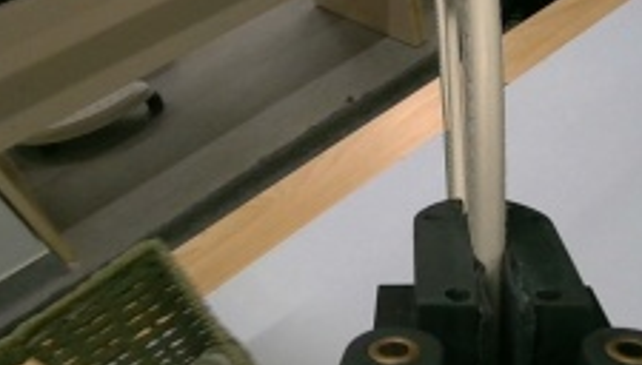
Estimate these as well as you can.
**Question:** What depth does the camera see the spot at pixel column 346, row 269 at in cm? Number only.
**Answer:** 48.6

**Question:** Range to the spot at pixel column 506, row 335 in cm? Number only.
**Answer:** 8.2

**Question:** Range to the spot at pixel column 583, row 249 in cm? Number only.
**Answer:** 43.1

**Question:** Check which of the spot at pixel column 58, row 47 and the spot at pixel column 363, row 41 is farther from the camera.
**Answer:** spot at pixel column 363, row 41

